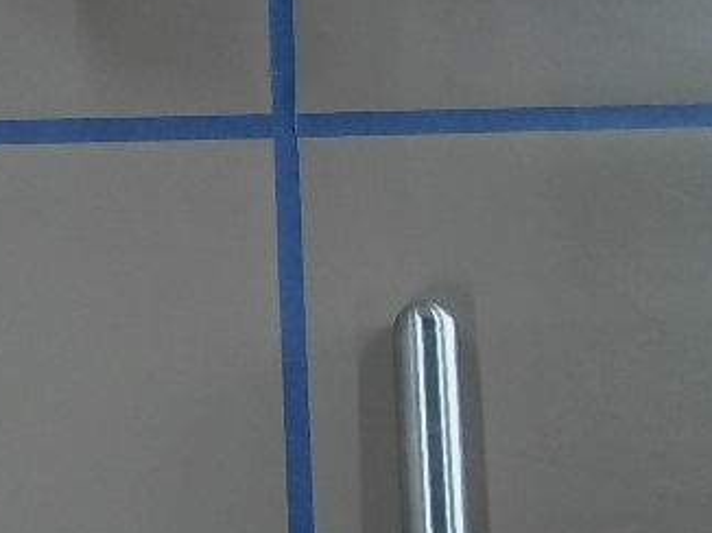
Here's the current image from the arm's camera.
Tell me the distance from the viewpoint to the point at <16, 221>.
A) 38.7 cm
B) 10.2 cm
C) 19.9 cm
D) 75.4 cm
A
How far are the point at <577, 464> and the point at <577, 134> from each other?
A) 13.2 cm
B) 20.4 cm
A
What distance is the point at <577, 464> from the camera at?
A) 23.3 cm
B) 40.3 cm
B
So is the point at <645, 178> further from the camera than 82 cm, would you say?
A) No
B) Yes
A
